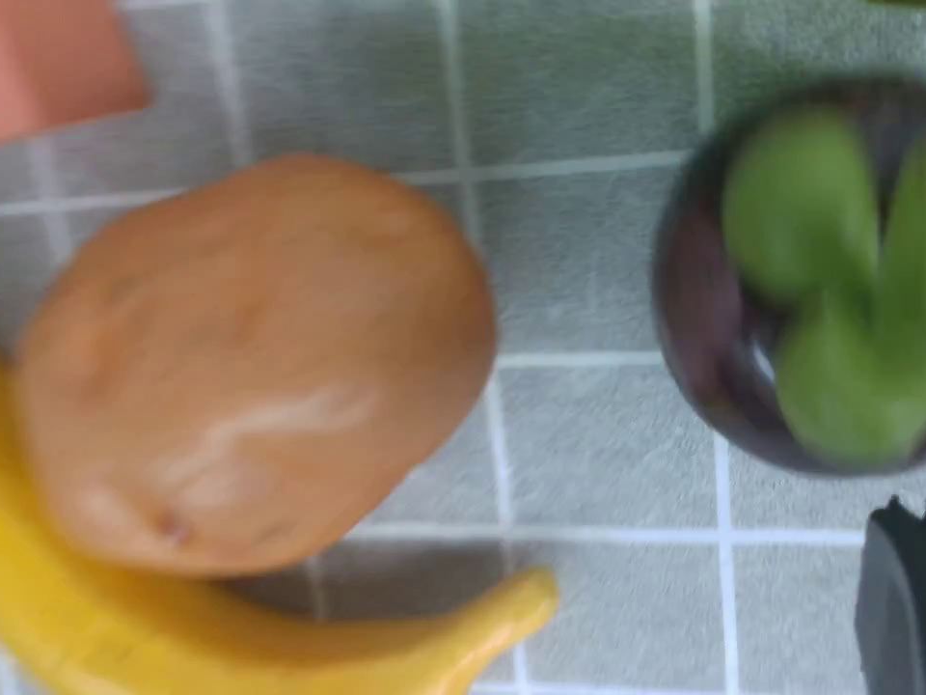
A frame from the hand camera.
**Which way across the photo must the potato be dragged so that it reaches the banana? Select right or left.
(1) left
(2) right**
(1)

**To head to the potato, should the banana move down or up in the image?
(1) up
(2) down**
(1)

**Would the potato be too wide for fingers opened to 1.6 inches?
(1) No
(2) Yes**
(2)

